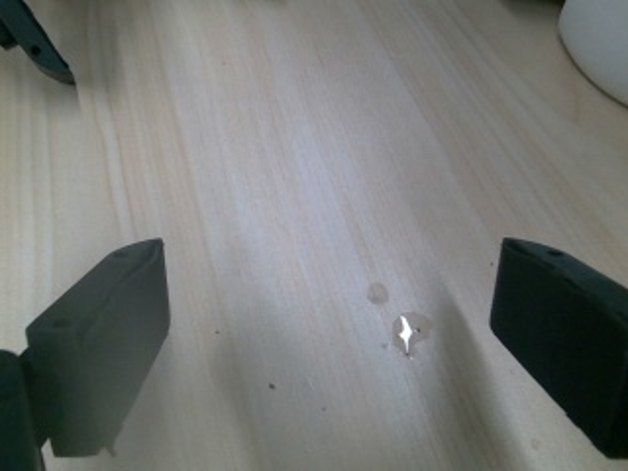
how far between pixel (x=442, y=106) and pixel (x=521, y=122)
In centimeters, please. Approximately 2.7 centimeters.
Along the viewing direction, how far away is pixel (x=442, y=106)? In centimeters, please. The depth is 15.2 centimeters.
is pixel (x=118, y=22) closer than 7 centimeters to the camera Nope.
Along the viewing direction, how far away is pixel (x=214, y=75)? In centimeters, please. Looks like 15.8 centimeters.
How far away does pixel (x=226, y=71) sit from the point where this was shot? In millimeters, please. Around 158 millimeters.
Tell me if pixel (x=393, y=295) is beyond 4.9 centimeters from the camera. Yep.
